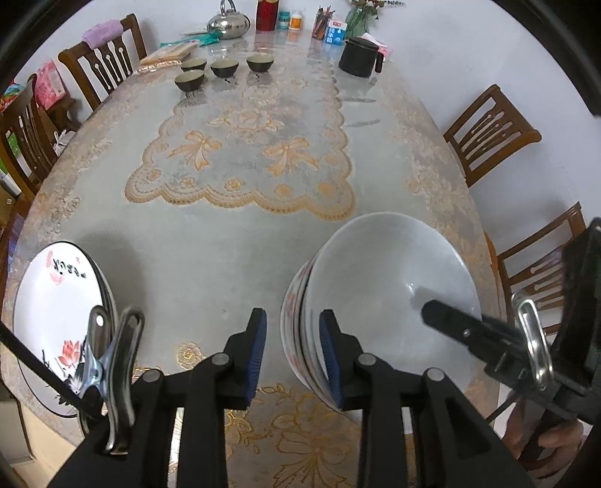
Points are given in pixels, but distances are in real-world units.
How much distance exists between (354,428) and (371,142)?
1.300 ft

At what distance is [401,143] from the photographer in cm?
34.6

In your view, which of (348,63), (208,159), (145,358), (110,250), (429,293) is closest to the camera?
(429,293)

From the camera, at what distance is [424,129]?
390 mm

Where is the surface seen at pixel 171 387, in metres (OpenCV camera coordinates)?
(-0.041, 0.045, 0.061)

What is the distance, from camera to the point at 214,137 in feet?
0.936

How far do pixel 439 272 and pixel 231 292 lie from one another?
0.177m

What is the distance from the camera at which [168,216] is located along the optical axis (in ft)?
0.760

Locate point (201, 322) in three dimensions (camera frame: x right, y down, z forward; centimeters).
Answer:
(-8.4, 6.1, 19.7)

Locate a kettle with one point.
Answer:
(228, 23)

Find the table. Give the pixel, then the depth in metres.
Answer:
[233, 240], 0.232 metres

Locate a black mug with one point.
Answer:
(358, 56)

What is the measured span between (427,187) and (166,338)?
405 mm

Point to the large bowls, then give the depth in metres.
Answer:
(379, 300), 0.149 metres

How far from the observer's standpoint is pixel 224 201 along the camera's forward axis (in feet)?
0.811

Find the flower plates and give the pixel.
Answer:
(52,319)

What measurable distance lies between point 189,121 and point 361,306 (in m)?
0.360

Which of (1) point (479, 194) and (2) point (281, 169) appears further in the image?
(1) point (479, 194)

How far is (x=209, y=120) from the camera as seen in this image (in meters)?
0.300

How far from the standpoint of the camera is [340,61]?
0.439 metres

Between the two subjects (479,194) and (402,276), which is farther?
(479,194)

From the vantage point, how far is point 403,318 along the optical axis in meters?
0.146
